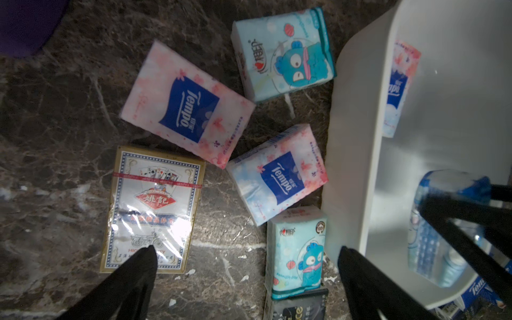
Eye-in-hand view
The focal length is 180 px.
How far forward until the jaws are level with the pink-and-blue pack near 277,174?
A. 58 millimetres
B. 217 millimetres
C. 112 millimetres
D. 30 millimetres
A

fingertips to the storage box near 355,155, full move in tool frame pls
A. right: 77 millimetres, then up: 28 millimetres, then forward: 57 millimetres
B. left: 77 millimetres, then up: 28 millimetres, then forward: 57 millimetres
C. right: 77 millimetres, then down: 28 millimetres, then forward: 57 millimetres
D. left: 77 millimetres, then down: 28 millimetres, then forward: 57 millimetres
A

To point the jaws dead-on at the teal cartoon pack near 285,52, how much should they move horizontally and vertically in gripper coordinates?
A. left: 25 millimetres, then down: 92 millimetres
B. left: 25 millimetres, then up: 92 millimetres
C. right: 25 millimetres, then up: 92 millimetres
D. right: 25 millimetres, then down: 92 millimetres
C

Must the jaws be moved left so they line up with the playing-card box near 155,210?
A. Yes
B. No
A

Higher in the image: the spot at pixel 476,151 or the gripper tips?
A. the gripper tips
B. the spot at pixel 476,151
B

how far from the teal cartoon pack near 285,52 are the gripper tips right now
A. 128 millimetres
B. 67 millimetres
A

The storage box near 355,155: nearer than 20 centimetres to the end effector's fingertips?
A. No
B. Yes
B

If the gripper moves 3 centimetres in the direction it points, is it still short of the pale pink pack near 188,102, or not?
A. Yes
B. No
A

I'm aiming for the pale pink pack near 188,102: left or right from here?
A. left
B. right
A

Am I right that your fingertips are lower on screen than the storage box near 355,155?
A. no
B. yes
B

